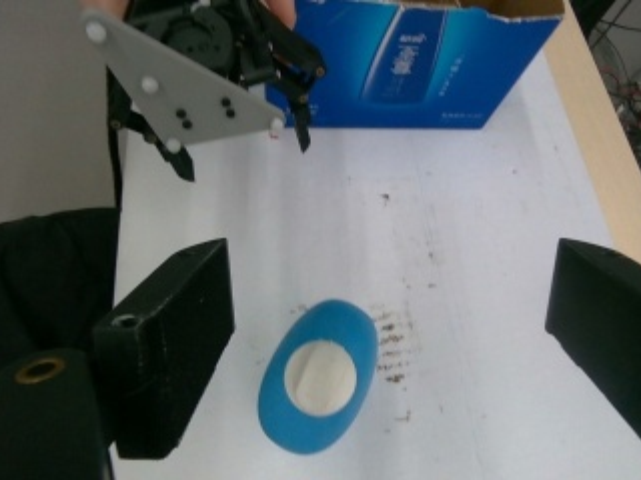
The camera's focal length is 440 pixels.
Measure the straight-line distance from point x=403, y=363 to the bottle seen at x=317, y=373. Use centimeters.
21.6

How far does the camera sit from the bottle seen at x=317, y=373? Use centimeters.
19.0

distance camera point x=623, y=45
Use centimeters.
146.4

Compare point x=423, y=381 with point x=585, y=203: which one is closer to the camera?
point x=423, y=381

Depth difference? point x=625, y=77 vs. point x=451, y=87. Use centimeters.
99.4

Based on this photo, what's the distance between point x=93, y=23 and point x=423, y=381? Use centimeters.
34.5

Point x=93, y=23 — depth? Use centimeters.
17.1

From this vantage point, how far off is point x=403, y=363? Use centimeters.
38.5

